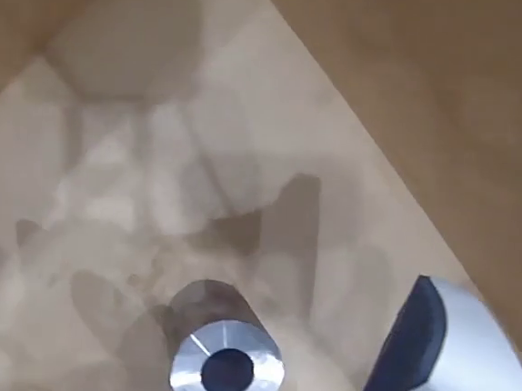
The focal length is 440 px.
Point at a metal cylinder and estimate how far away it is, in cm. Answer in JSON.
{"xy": [226, 373], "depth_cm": 15.6}
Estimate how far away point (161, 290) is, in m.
0.194
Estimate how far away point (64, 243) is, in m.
0.185
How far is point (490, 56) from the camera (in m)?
0.101
